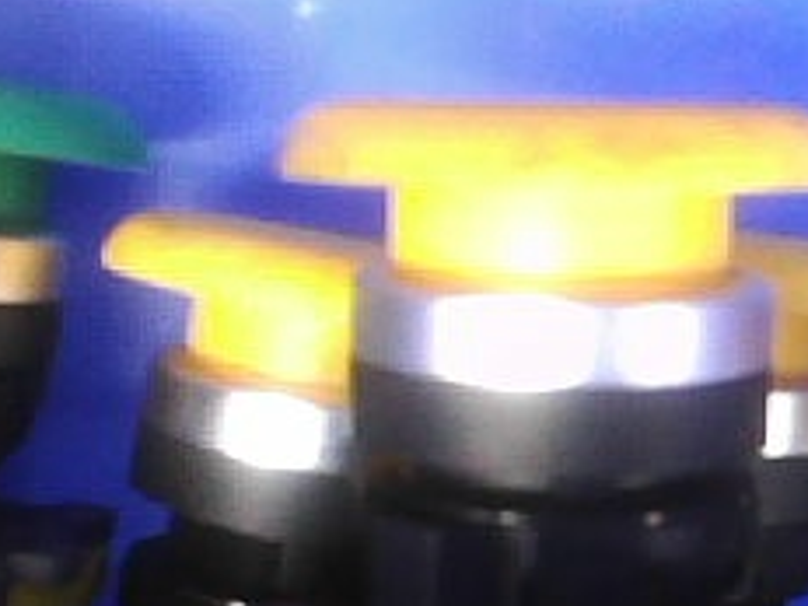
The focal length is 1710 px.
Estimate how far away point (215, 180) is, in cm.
16.3
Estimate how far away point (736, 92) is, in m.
0.169
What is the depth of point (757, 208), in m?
0.170
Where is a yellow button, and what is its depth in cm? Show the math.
Pixel: (512, 194)
Edges: (563, 288), (567, 102)
Size in the image = sqrt((567 - 563)**2 + (288 - 102)**2) = 186 px
Actual size ~ 1.2 cm
Distance from the camera = focal length * actual size / size in the image = 1710 * 1.2 / 186 = 11.0 cm
